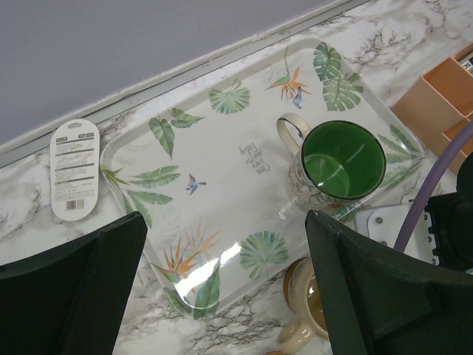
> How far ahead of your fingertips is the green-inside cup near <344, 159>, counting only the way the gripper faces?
Around 0.216 m forward.
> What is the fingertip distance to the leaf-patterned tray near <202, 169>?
Close to 0.312 m.
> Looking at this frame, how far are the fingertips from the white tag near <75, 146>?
It's 0.403 m.
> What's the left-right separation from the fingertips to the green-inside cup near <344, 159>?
Close to 0.164 m to the right.
